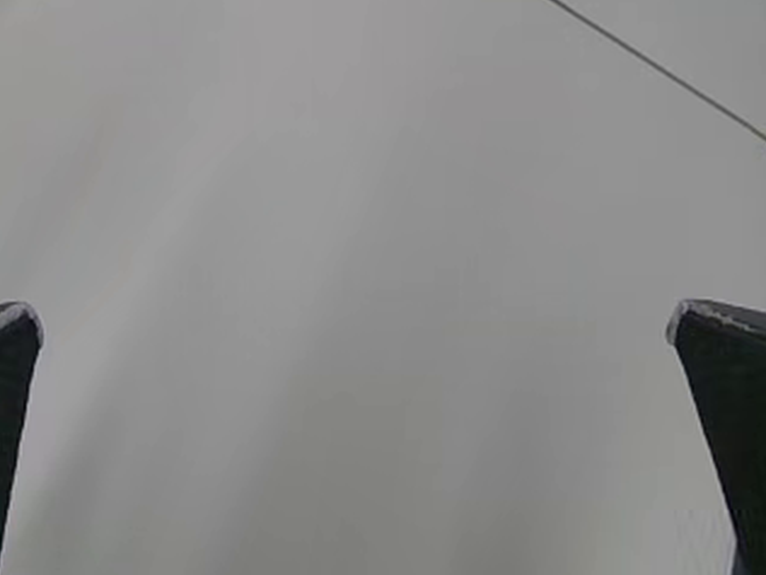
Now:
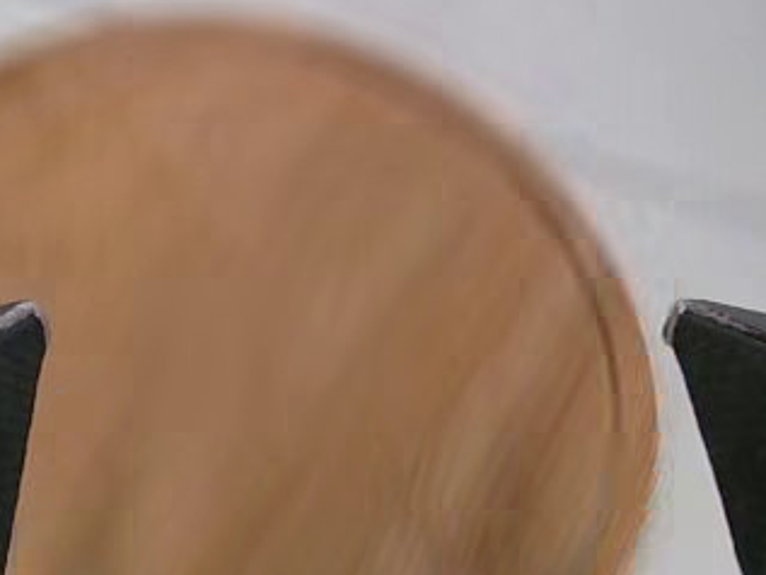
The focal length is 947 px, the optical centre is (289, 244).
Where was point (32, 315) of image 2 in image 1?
on the gripper
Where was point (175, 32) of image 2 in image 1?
out of view
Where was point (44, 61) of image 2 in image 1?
out of view
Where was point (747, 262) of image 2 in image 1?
[350, 4]
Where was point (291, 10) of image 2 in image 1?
out of view
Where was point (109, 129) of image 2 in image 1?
out of view
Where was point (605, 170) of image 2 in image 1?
out of view
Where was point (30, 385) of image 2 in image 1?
on the gripper
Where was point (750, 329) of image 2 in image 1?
on the gripper
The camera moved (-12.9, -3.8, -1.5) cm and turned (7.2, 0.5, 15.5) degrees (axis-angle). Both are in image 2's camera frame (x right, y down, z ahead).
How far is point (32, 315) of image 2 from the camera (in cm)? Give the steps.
In image 1: it moves with the camera, so can't triangulate
Estimated depth ≈ 9.9 cm
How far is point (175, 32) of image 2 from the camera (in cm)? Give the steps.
In image 1: out of view, so can't triangulate
Estimated depth ≈ 25.6 cm
